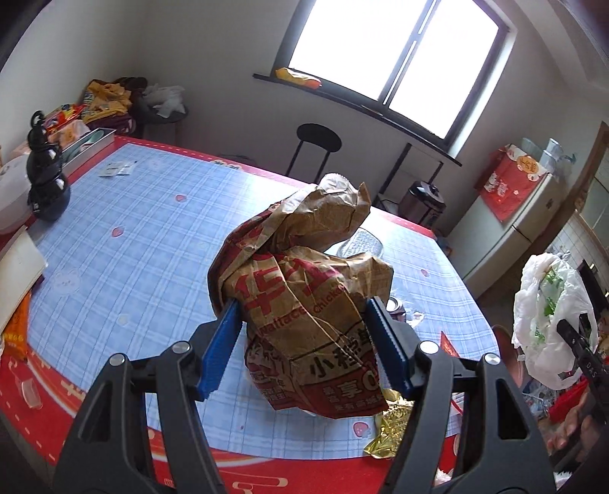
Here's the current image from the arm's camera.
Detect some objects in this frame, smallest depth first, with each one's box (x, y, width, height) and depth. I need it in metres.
- gold foil wrapper: [363, 389, 51, 69]; 0.245 m
- black chair: [285, 123, 57, 60]; 1.121 m
- metal trash can: [398, 181, 48, 47]; 1.270 m

